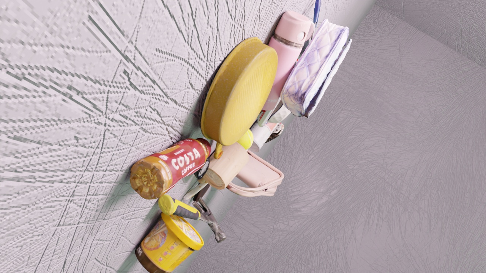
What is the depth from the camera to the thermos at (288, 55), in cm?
71.7
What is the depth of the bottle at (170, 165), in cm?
54.1
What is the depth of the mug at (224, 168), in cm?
89.7
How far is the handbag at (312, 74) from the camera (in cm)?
74.4
